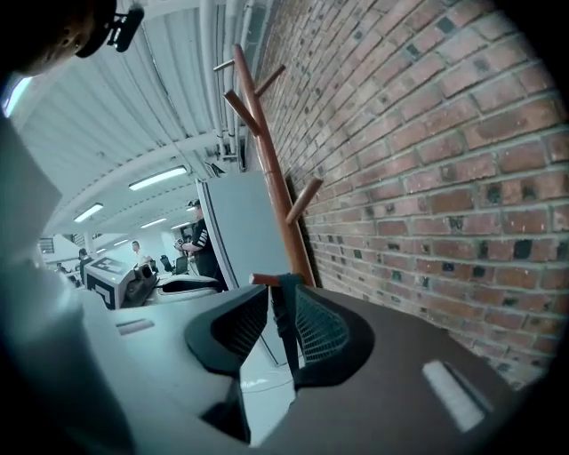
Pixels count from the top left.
In camera coordinates, the spot at pixel column 404, row 167 has a depth of 26.4 cm.
The real-world distance between the spot at pixel column 349, row 116 and the spot at pixel column 180, row 171 is approximately 271.3 cm.
Going straight from the spot at pixel column 362, row 185 to the spot at pixel column 169, row 153 covers 277.2 cm.
The distance between the camera and the spot at pixel column 169, row 153 comes out to 167.7 cm.
From the lens, the spot at pixel column 349, row 116 is about 34.6 cm away.
The estimated depth of the spot at pixel column 319, row 249 from the camera is 85.3 cm.
Between the spot at pixel column 294, row 107 and the spot at pixel column 180, row 171, the one more in the foreground is the spot at pixel column 294, row 107.
Judging by eye, the spot at pixel column 362, row 185 is 41.4 cm from the camera.
